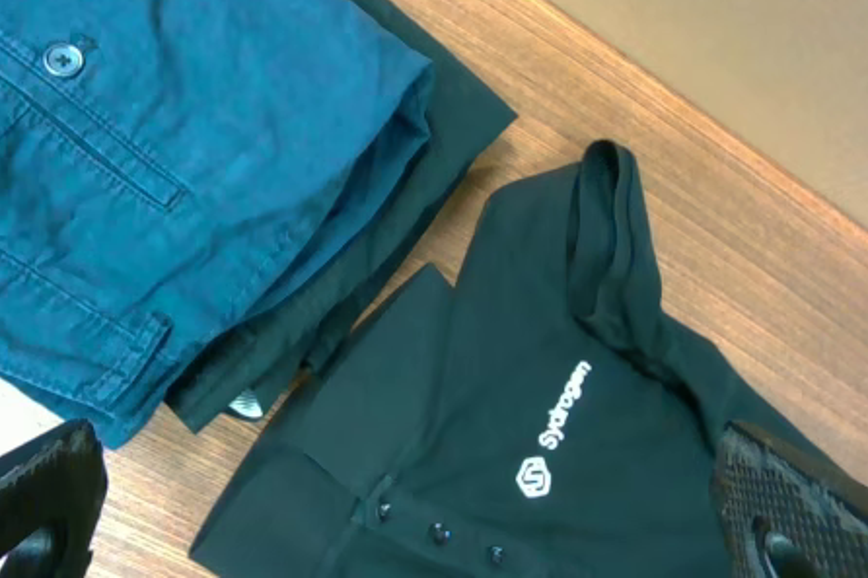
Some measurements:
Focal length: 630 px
<question>From the camera's view, to sweep the logo at pixel (x=536, y=473) away from the gripper, do you sweep to the left?</question>
<answer>no</answer>
<question>If one arm comes in from the left edge of the photo and another from the right, which arm is farther from the bright blue garment at pixel (x=98, y=94), right or left?</question>
<answer>right</answer>
<question>From the camera's view, which side of the logo at pixel (x=536, y=473), right or left, is farther from the gripper?</question>
<answer>right</answer>
<question>If the picture stays fixed, which way must the frame move to put the bright blue garment at pixel (x=98, y=94) in the centre, right or left?</question>
<answer>left</answer>
